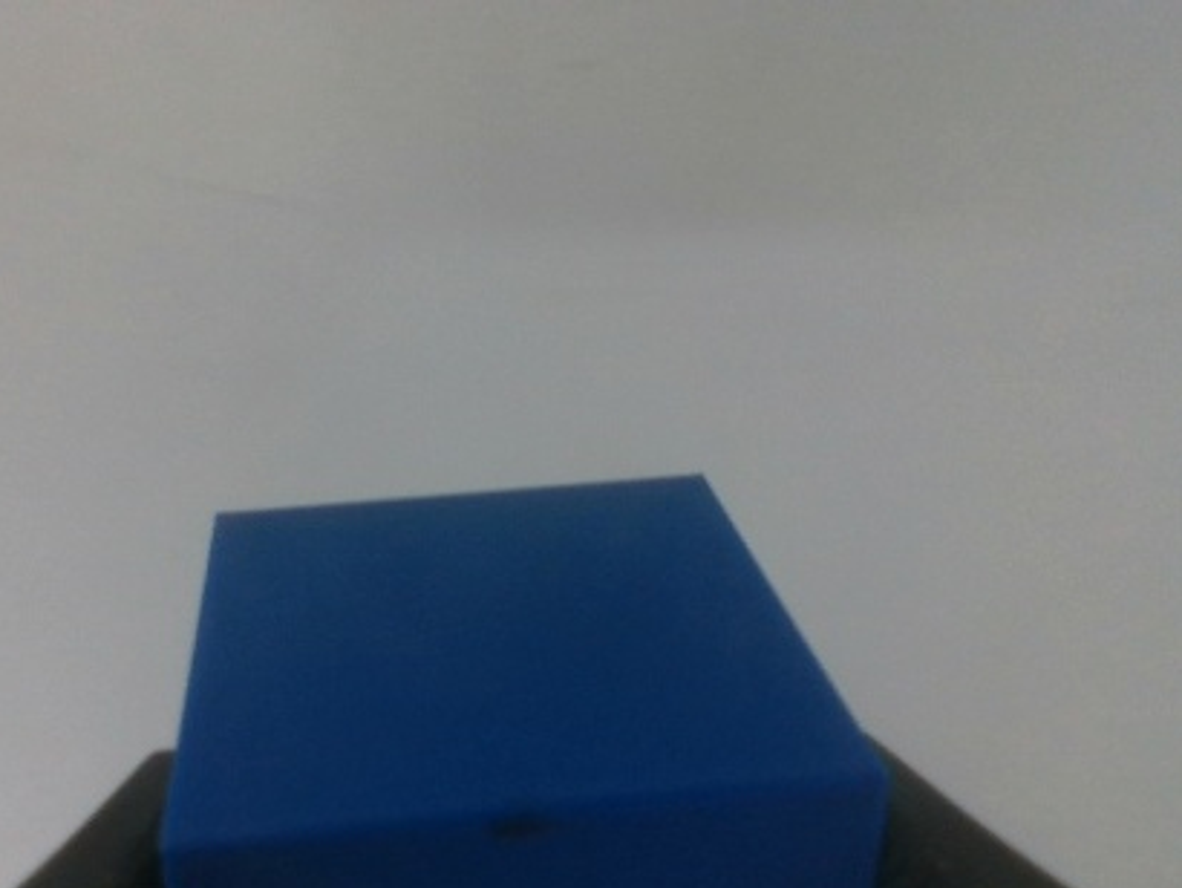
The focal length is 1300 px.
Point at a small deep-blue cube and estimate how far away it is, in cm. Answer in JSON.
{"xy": [523, 823], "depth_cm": 8.9}
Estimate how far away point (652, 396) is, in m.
0.206
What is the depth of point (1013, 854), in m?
0.094
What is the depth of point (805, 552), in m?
0.217
